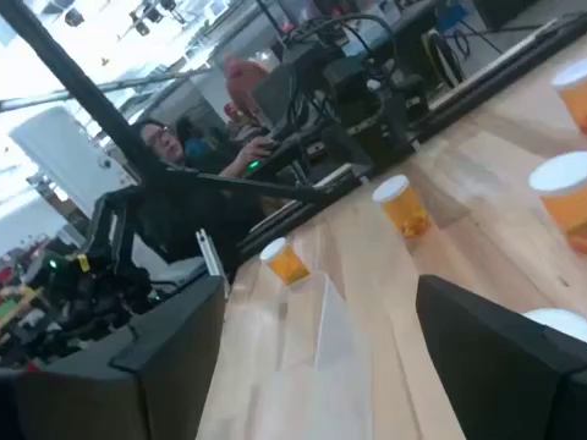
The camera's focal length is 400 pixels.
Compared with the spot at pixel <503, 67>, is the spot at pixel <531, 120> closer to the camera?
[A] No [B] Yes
B
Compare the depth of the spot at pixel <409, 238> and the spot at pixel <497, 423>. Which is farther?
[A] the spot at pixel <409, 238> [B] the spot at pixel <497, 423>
A
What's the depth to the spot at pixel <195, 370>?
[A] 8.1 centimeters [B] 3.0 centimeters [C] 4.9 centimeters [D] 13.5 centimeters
A
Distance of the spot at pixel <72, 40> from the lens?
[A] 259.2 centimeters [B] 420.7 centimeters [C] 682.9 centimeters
B
